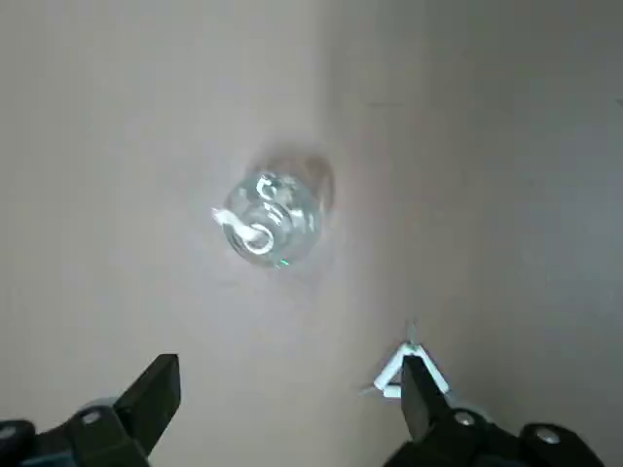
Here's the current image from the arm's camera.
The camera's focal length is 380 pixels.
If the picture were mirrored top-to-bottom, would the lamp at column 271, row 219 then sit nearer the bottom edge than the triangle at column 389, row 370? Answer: Yes.
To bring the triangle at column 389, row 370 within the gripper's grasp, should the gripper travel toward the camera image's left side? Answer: No.
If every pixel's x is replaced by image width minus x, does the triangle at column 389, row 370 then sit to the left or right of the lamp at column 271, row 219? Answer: Left.
